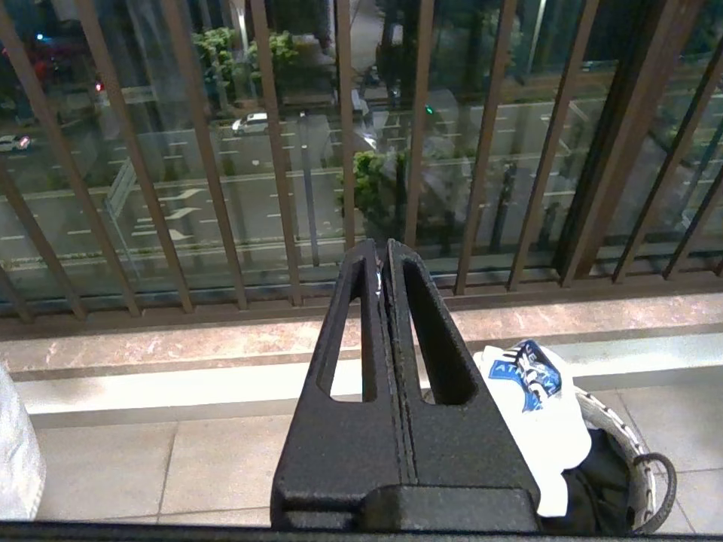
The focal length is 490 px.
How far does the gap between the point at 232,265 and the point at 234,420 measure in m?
0.478

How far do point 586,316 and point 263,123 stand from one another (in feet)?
2.847

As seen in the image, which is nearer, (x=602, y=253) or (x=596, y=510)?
(x=596, y=510)

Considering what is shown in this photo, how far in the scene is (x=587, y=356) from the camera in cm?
127.9

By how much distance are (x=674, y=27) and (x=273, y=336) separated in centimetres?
96.4

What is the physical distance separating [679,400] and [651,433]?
0.139m

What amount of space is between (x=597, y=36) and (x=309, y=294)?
761 mm

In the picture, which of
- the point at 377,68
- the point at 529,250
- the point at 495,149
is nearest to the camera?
the point at 377,68

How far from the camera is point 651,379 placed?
1338mm

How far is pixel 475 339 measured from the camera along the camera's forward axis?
114.9 cm

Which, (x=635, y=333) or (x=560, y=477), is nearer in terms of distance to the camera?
(x=560, y=477)

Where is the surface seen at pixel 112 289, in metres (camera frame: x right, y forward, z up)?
(-0.590, 1.116, -0.043)

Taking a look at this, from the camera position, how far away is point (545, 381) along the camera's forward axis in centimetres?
89.7

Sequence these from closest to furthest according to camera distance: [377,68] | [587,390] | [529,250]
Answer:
[377,68] → [529,250] → [587,390]

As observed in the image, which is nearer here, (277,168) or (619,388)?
(277,168)

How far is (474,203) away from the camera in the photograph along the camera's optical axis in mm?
1015

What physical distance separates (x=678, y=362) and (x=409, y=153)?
960 mm

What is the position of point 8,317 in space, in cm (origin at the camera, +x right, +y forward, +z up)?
(-86.3, 113.4, -11.3)

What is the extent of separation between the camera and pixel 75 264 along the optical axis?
3.464ft

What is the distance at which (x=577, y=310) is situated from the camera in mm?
1203

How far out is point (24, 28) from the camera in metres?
0.712

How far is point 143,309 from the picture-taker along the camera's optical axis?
1.141 meters

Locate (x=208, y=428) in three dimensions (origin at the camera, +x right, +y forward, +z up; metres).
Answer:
(-0.414, 1.275, -0.421)
